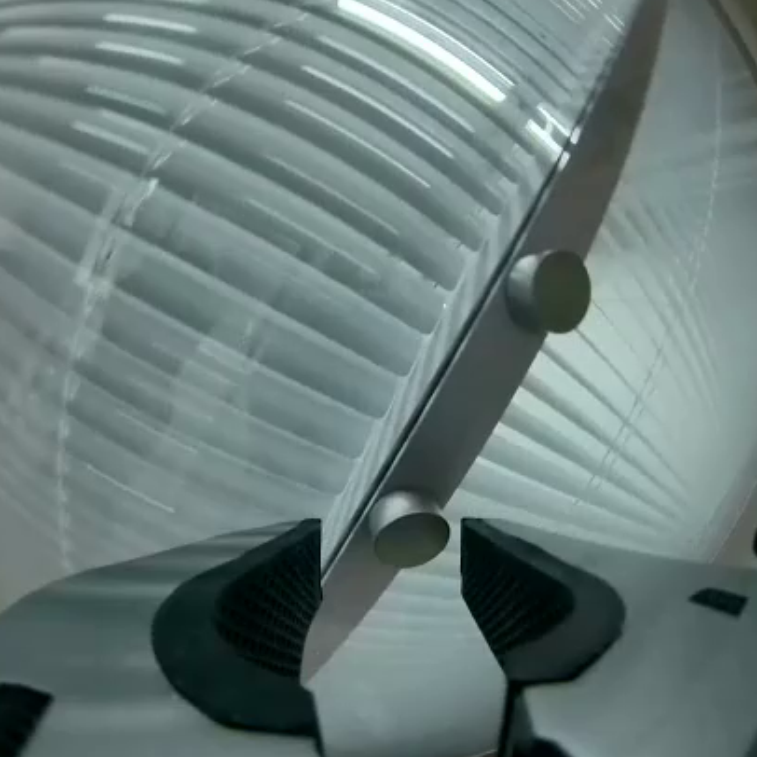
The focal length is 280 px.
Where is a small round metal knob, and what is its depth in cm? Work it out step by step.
Pixel: (407, 530)
Edges: (373, 537), (444, 518)
Size in the image = √((444 − 373)² + (537 − 518)²) = 73 px
Real size ≈ 2.6 cm
Distance = focal length × real size / size in the image = 280 × 2.6 / 73 = 10.0 cm
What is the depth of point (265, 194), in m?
0.096
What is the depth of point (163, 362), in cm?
10.1
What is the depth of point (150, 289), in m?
0.092
